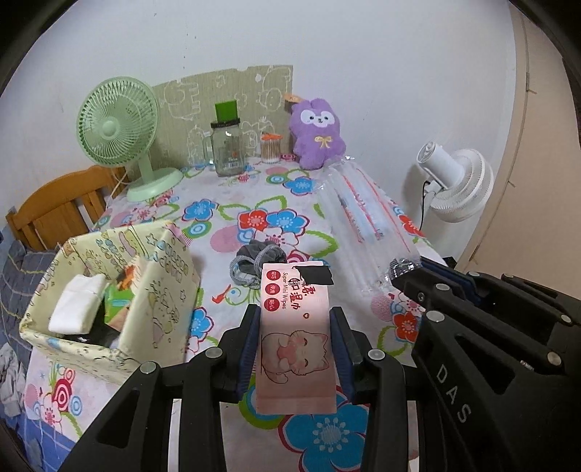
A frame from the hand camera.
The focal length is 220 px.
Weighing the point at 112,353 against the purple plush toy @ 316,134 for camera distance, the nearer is the point at 112,353.
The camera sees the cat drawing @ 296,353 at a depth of 11 centimetres.
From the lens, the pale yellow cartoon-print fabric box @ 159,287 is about 16 centimetres away.
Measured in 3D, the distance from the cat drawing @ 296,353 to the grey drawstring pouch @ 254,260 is 16 centimetres.
